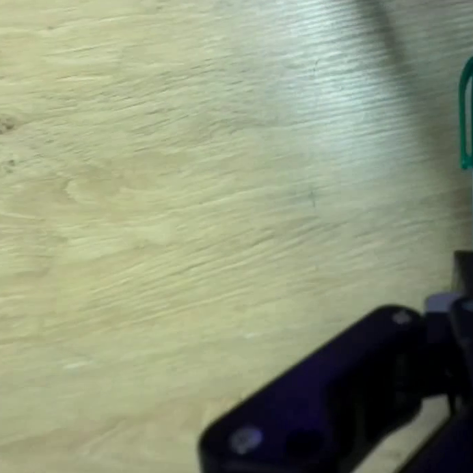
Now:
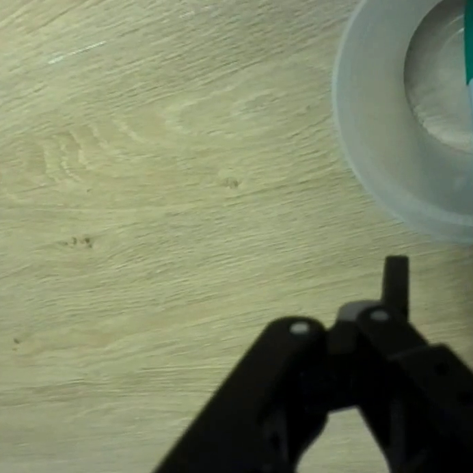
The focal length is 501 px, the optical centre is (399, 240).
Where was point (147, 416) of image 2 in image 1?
out of view
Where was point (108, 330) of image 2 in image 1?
out of view
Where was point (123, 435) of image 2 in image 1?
out of view
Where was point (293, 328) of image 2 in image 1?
on the gripper
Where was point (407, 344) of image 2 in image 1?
on the gripper
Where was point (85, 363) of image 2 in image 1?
out of view
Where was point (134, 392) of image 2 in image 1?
out of view
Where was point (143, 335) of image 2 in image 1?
out of view
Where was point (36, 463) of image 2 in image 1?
out of view
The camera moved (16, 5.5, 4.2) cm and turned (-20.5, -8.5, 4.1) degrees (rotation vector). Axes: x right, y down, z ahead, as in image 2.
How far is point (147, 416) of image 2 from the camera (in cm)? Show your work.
Same point in image 1: out of view, so can't triangulate
Depth ≈ 42.3 cm
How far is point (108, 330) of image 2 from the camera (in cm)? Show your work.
Same point in image 1: out of view, so can't triangulate
Depth ≈ 38.7 cm
